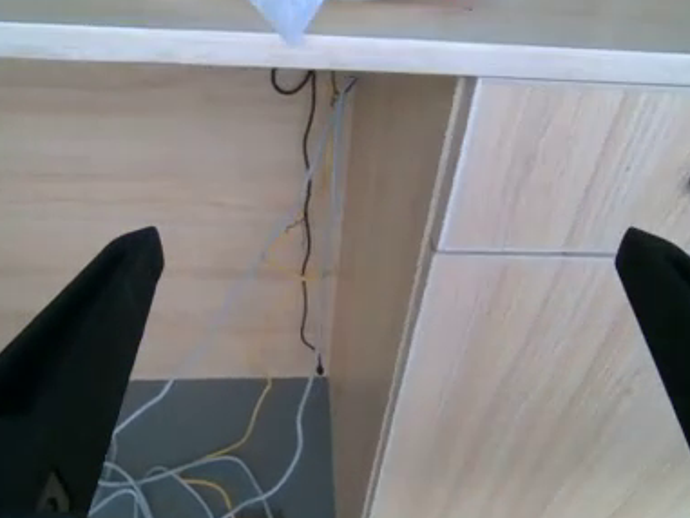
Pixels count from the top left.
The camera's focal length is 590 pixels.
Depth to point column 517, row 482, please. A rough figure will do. About 680 millimeters.
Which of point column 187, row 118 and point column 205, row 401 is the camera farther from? Point column 205, row 401.
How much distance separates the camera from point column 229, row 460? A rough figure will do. About 1160 millimeters.
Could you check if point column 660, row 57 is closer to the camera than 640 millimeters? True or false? True.
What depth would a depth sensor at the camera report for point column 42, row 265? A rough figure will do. About 1064 millimeters.
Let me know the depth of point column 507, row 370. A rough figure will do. About 537 millimeters.
